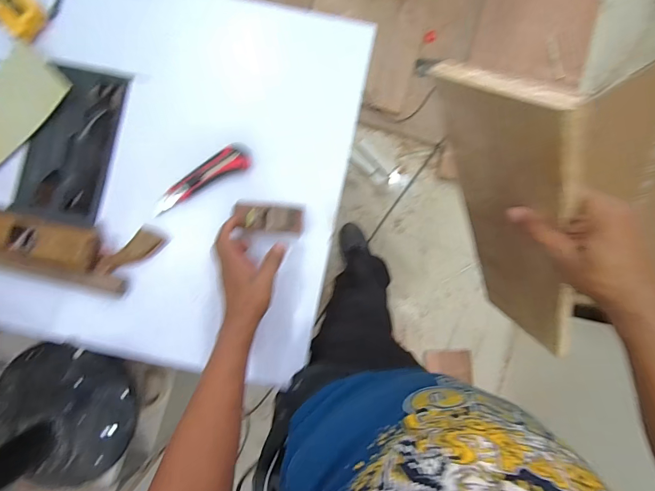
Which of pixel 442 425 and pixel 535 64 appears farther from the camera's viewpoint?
pixel 535 64

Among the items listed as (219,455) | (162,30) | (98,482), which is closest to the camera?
(219,455)

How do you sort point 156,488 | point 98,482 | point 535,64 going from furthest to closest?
point 535,64
point 98,482
point 156,488

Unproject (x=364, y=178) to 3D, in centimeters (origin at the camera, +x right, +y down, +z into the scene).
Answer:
(14.0, -26.2, 142.2)

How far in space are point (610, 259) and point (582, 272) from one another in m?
0.024

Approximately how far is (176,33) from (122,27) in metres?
0.086

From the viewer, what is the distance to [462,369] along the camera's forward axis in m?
1.365

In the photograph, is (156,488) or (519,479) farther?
(156,488)

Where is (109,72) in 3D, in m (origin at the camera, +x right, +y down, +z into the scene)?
(-0.354, -0.281, 0.570)

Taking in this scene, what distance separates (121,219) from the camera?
1.919ft

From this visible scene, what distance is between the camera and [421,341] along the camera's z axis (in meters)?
1.398

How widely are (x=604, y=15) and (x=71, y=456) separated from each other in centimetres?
223.2

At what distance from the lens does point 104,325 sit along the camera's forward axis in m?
0.571

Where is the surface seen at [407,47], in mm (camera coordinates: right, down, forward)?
(314, -782, 1434)

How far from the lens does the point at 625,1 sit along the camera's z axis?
1.441 meters

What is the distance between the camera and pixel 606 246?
33.9 cm

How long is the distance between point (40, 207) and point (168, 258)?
0.747 feet

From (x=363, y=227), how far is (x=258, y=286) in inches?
36.94

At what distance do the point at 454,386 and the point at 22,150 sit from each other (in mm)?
740

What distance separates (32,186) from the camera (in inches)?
22.76

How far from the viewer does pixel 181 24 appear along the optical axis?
56.3 cm

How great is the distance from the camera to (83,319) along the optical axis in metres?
0.576

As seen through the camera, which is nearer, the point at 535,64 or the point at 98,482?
the point at 98,482
